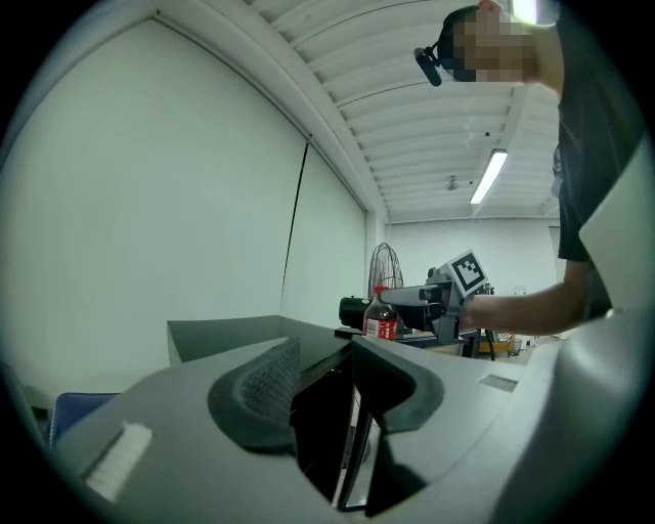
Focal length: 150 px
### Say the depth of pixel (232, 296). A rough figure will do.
approximately 73 cm

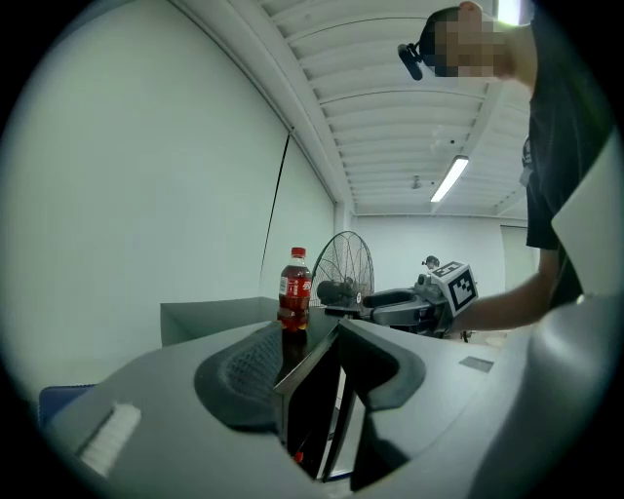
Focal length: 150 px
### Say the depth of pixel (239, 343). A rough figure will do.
approximately 7 cm

